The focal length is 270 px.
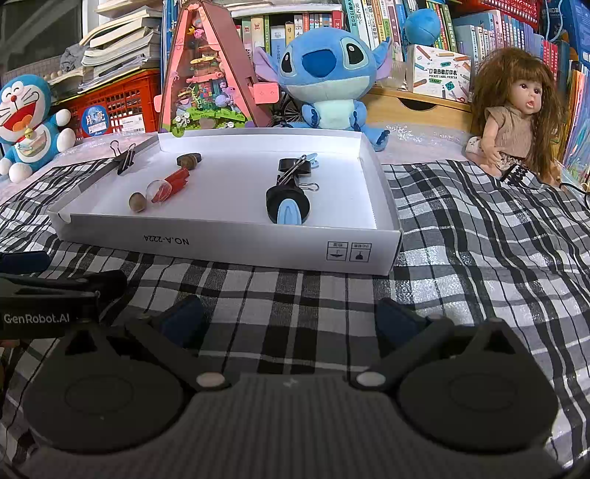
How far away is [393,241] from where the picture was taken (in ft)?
0.51

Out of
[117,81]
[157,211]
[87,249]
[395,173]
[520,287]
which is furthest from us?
[117,81]

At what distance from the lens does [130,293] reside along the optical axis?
0.16 meters

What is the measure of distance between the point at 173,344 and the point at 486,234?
25.6 centimetres

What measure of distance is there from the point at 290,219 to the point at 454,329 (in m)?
0.14

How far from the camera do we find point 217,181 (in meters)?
0.28

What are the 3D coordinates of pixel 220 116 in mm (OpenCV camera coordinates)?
(-112, -184, 390)

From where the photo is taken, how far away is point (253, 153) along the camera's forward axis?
1.130ft

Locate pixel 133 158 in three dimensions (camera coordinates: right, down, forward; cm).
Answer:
(-21.1, -10.2, 31.3)

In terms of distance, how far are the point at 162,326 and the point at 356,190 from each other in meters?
0.22

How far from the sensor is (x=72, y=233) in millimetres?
193

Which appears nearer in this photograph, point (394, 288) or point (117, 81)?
point (394, 288)

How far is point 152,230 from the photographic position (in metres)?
0.17

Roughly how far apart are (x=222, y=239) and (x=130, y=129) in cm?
50.1

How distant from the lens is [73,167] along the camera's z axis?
36.4 centimetres

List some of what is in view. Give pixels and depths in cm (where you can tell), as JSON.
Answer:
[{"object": "white shallow box", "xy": [236, 240], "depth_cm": 16.8}, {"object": "doll", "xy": [516, 114]}, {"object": "black disc", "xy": [198, 157], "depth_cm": 32.9}, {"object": "black binder clip", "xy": [291, 171], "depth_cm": 25.7}]

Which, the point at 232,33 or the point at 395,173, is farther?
the point at 232,33

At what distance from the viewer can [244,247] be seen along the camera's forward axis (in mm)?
171
